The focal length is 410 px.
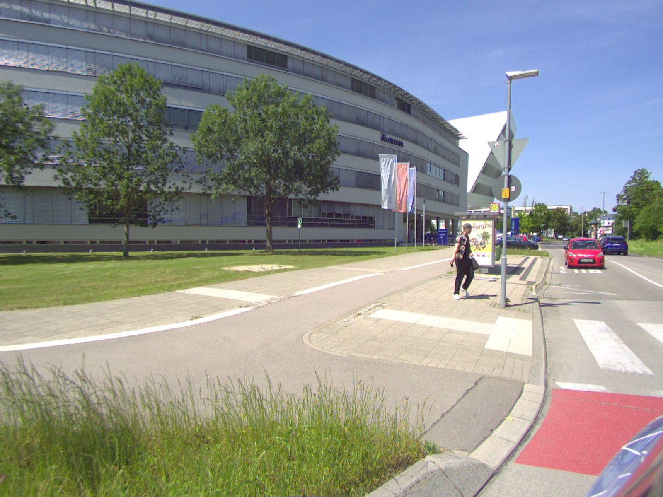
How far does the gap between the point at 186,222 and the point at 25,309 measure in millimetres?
27226

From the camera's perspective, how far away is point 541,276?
625 inches

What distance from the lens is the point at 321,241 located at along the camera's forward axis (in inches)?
1642

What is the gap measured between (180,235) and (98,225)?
20.1 ft

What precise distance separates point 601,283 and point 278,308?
1223 cm

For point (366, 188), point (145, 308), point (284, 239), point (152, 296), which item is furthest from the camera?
point (366, 188)

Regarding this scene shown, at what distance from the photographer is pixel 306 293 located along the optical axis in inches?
391

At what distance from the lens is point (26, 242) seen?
28.7 meters

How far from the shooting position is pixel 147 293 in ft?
30.6

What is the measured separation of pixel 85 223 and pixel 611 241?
42.9m

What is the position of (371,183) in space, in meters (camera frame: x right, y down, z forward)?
(4.42, -6.98, 46.03)

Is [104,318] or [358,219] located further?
[358,219]

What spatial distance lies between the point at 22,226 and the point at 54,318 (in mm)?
28280

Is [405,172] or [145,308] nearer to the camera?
[145,308]

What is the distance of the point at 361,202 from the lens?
150 feet

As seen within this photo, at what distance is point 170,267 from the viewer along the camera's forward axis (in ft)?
46.9

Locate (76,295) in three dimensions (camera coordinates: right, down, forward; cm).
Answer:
(-566, 100, 878)

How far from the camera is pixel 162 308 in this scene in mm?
7719

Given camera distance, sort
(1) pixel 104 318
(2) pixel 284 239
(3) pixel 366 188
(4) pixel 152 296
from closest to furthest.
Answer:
(1) pixel 104 318 < (4) pixel 152 296 < (2) pixel 284 239 < (3) pixel 366 188

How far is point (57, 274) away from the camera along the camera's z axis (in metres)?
12.5

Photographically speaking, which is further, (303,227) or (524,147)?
(303,227)

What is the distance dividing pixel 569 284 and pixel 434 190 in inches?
1837

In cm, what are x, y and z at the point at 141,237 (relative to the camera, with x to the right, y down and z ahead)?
(-1517, -81, 3187)
